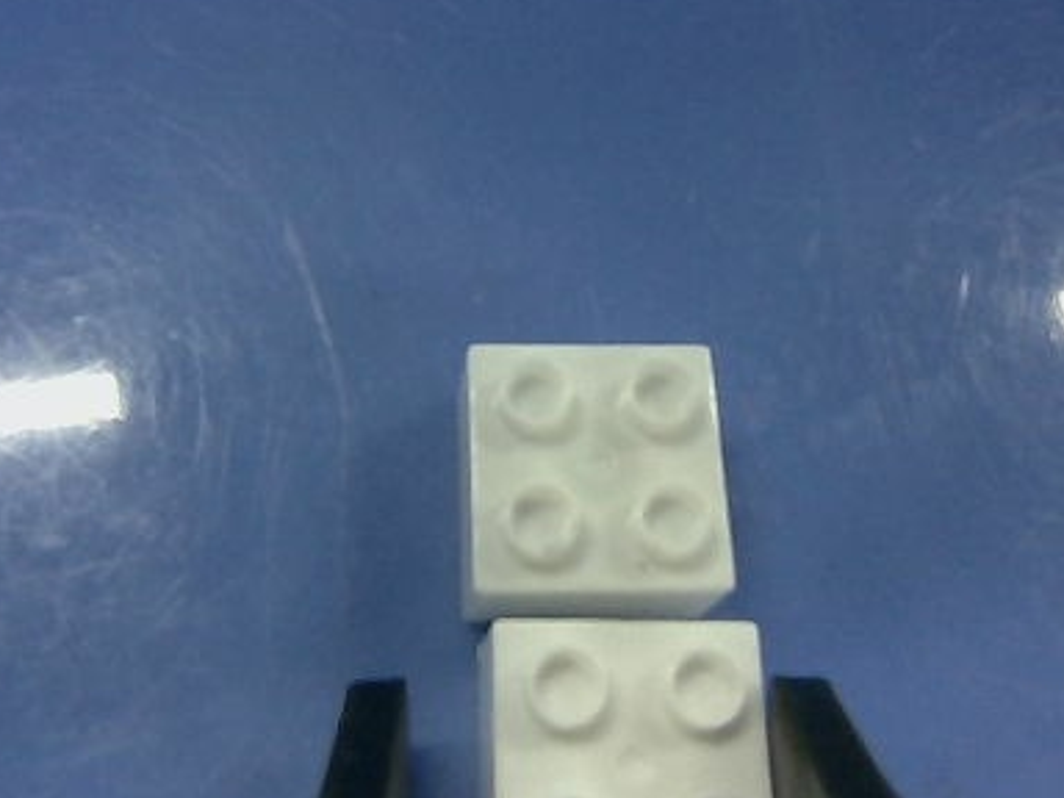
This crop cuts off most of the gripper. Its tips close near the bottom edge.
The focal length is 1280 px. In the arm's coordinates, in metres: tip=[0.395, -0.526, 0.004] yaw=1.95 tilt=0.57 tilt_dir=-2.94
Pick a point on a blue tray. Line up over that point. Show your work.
Blue tray: at (159, 40)
Where the gripper would land: (591, 763)
Gap right in the picture ~ -0.063 m
Gap up in the picture ~ 0.108 m
Picture right, in the arm's axes = (cos(yaw), sin(yaw)) = (cos(1.95), sin(1.95)) = (-0.370, 0.929)
Picture up, in the arm's axes = (-sin(yaw), cos(yaw)) = (-0.929, -0.370)
Move = gap right * picture right + gap up * picture up = -0.063 * (-0.370, 0.929) + 0.108 * (-0.929, -0.370) = (-0.077, -0.098) m
Target = tip + move = (0.395, -0.526) + (-0.077, -0.098) = (0.318, -0.624) m
Length of the move = sqrt((-0.077)**2 + (-0.098)**2) = 0.125 m
Already lined up (within 0.02 m)? 0.125 >= 0.02, so no
